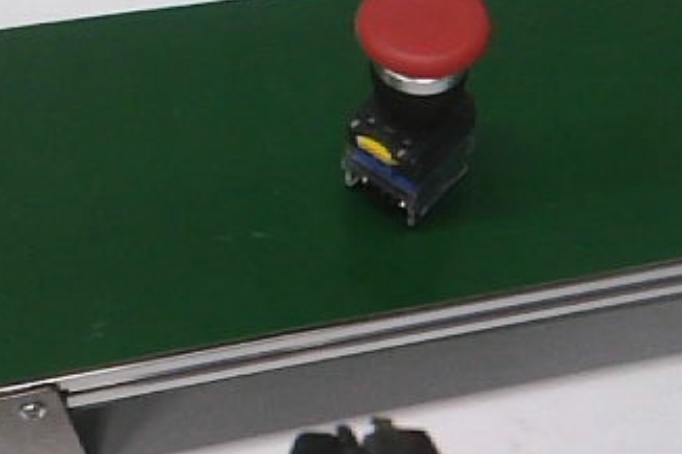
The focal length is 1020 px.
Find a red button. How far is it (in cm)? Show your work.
Position in the image: (425, 26)
Edges: (356, 27), (490, 27)
Apparent span = 490 - 356 = 134 px
True span ~ 3.7 cm
Distance from the camera = focal length * true span / apparent span = 1020 * 3.7 / 134 = 28.2 cm
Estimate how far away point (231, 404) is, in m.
0.377
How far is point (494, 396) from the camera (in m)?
0.382
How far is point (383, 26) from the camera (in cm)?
28.4
